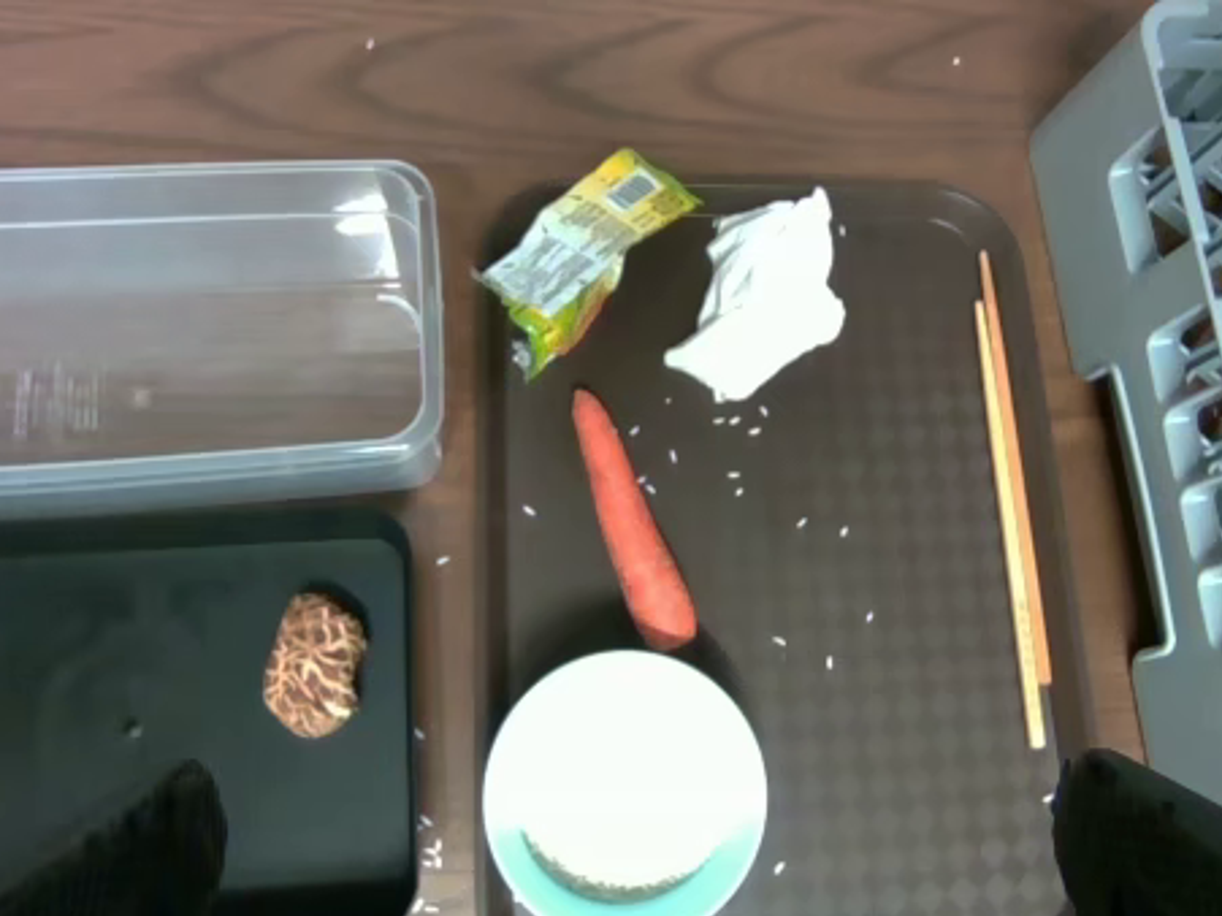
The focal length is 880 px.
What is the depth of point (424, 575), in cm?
43.0
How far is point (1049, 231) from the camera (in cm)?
50.5
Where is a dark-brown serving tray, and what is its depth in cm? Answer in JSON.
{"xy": [879, 787], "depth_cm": 42.5}
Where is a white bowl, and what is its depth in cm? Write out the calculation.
Pixel: (621, 760)
Endpoints: (483, 800), (765, 800)
Size in pixels = 765 − 483 = 282 px
Actual size ≈ 11.9 cm
Depth = focal length × actual size ÷ size in pixels = 880 × 11.9 ÷ 282 = 37.1 cm
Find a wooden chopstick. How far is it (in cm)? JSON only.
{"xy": [1017, 489], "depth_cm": 46.8}
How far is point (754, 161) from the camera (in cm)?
50.6
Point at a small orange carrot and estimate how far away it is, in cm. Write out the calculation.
Pixel: (635, 516)
Endpoints: (572, 398), (679, 647)
Size in pixels = √((679 − 572)² + (647 − 398)²) = 271 px
Actual size ≈ 13.5 cm
Depth = focal length × actual size ÷ size in pixels = 880 × 13.5 ÷ 271 = 43.8 cm
